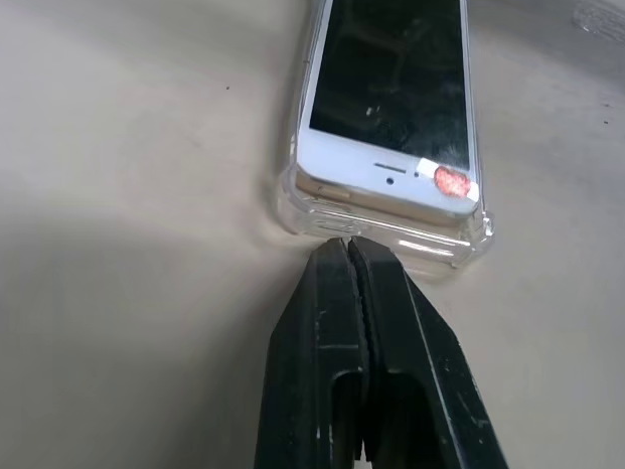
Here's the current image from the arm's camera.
Which is further off, the point at (123, 286) or the point at (465, 184)?
Answer:
point at (465, 184)
The point at (426, 38) is how far from the camera (mm)? No need to be exact.
Answer:
133
Please identify which of the point at (277, 60) and the point at (346, 183) is nearest the camera.
Answer:
point at (346, 183)
Give the depth of the point at (485, 190) relative to the camera. Answer in mm. No need to be exact.
Answer:
127
What is the distance between the camera and the point at (322, 60) (mm)? No need to be exact.
Answer:
116
need distance the point at (426, 38) to the point at (322, 60)
Answer in mm. No need to be exact.
Answer:
42
